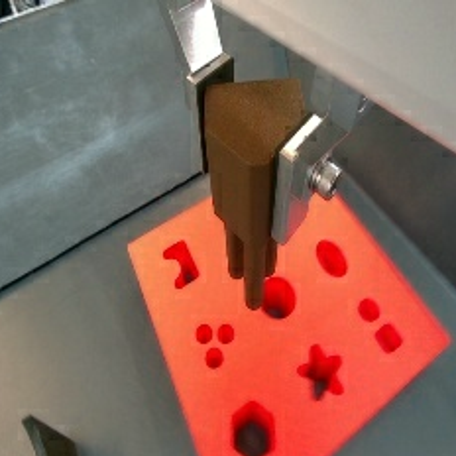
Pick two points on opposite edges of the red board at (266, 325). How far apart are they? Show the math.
Physical size: about 22.7 cm
Edges: (176, 394), (374, 244)
Apparent size = sqrt((374 - 176)^2 + (394 - 244)^2) = 248 px
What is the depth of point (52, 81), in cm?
37.0
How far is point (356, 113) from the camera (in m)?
0.096
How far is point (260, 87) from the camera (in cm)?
12.2
